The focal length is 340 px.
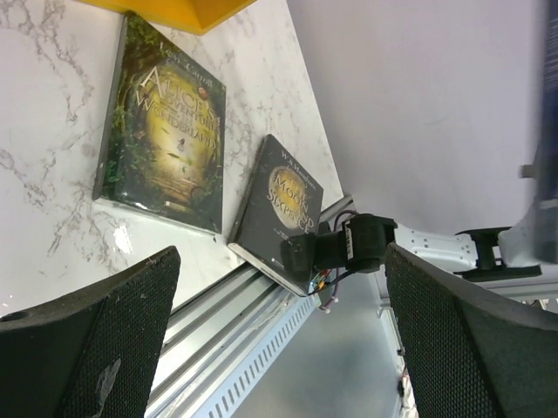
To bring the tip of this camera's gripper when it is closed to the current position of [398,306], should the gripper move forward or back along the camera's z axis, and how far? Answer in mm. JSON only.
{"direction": "back", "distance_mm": 18}

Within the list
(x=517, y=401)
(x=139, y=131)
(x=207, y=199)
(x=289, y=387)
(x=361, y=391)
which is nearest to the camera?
(x=517, y=401)

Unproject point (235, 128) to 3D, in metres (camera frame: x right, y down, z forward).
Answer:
(-0.070, -0.121, 0.502)

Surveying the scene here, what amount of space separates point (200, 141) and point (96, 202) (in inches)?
5.84

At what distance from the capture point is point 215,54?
49.7 centimetres

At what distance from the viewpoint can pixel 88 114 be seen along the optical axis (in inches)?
12.14

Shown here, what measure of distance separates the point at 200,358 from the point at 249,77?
0.430 m

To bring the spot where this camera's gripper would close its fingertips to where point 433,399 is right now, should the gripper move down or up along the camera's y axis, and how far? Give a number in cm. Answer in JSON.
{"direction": "down", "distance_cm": 3.8}

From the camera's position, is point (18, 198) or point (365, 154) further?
point (365, 154)

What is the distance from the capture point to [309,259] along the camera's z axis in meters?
0.536

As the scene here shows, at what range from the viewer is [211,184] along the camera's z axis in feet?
1.336

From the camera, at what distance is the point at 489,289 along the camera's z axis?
772mm

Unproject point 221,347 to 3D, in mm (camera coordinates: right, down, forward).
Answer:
(-70, 156, 387)

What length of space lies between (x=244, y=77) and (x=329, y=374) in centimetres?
51.6

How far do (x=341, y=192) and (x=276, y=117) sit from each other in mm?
282

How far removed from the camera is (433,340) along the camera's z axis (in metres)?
0.101

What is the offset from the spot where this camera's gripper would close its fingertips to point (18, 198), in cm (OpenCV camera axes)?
(-19.3, -2.8, 9.9)

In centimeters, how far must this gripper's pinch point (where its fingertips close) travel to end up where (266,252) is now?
31.4

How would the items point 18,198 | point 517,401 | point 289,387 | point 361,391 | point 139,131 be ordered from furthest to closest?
point 361,391, point 289,387, point 139,131, point 18,198, point 517,401

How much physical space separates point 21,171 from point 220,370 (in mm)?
271

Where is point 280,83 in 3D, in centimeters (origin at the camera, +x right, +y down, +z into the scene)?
(-0.6, -24.7, 65.9)

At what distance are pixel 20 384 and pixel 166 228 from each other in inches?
12.01

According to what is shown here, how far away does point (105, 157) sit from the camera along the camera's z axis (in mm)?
303

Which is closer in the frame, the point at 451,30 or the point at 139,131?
the point at 139,131

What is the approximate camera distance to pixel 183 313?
1.156ft

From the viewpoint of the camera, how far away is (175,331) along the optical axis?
0.341 meters

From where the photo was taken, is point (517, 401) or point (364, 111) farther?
point (364, 111)
